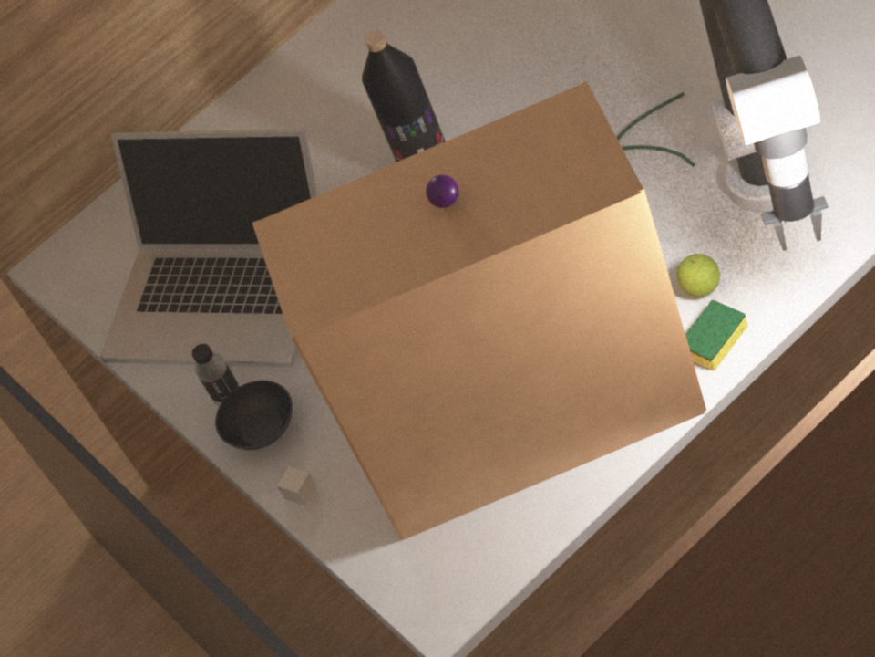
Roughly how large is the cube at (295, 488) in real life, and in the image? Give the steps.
True span: about 4.9 cm
Edges: (289, 500), (305, 471)
Span in pixels = sqrt((305 - 289)^2 + (500 - 471)^2) = 33 px
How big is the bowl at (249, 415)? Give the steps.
True span: about 11.5 cm
Edges: (216, 415), (291, 415)
Span in pixels = 291 - 216 = 75 px
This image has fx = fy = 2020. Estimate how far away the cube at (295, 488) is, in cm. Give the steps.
Depth = focal length * true span / span in pixels = 2020 * 4.9 / 33 = 299.9 cm
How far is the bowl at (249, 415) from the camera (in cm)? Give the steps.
Depth = focal length * true span / span in pixels = 2020 * 11.5 / 75 = 309.7 cm
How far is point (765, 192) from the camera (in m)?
3.078
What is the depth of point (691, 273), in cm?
299.6
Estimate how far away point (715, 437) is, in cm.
372.4
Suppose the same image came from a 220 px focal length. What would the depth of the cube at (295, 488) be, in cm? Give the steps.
Depth = focal length * true span / span in pixels = 220 * 4.9 / 33 = 32.7 cm
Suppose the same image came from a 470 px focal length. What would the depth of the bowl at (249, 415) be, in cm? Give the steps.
Depth = focal length * true span / span in pixels = 470 * 11.5 / 75 = 72.1 cm
